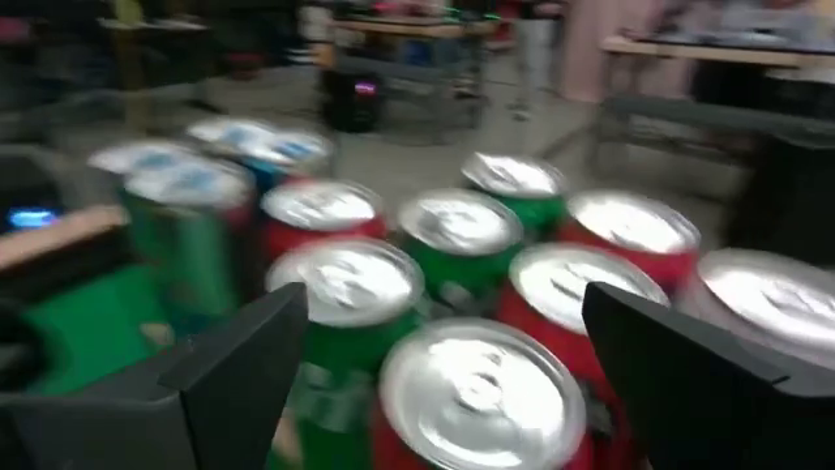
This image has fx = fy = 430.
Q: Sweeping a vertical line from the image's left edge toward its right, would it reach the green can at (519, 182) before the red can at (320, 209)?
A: No
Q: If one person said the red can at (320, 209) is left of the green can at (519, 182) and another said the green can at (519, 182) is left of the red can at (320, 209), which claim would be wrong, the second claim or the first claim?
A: The second claim
